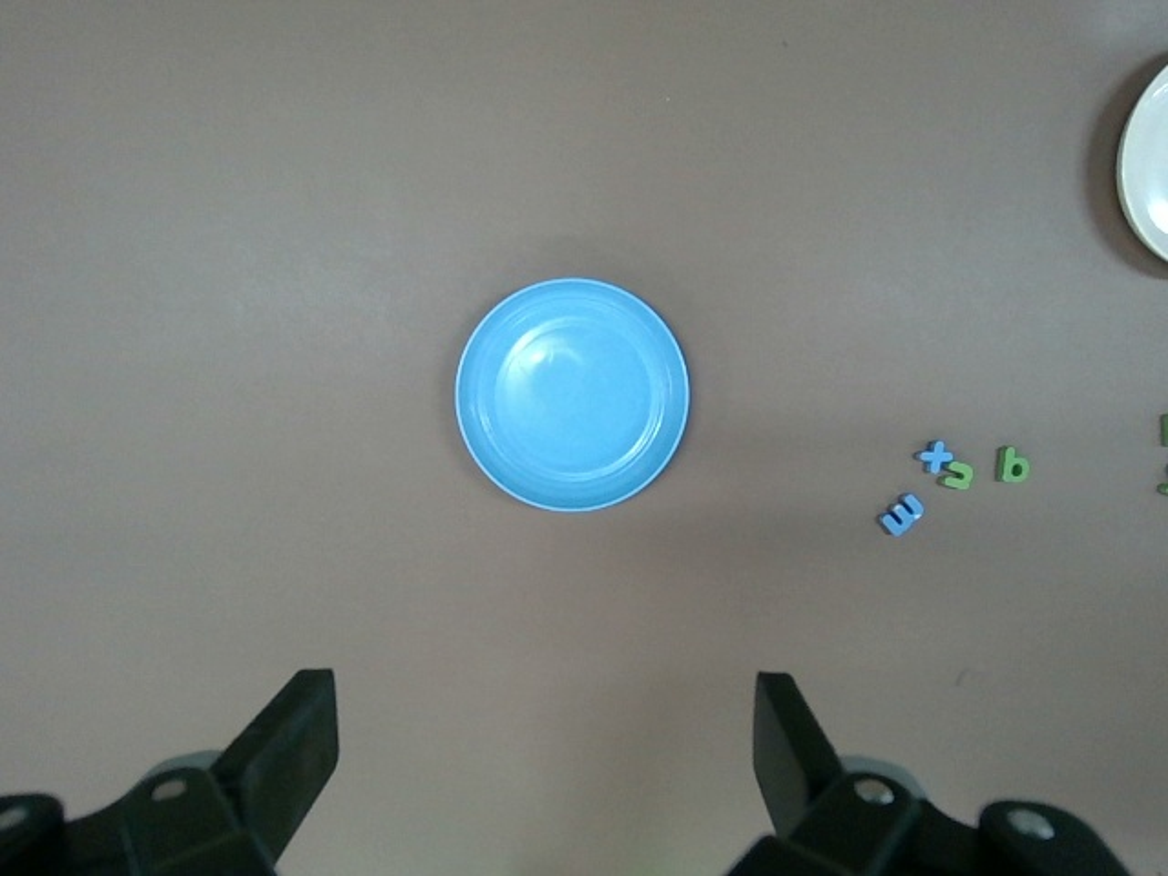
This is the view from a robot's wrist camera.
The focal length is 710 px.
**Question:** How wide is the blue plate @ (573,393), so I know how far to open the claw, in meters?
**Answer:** 0.201 m.

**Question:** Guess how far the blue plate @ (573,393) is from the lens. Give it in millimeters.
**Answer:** 624 mm.

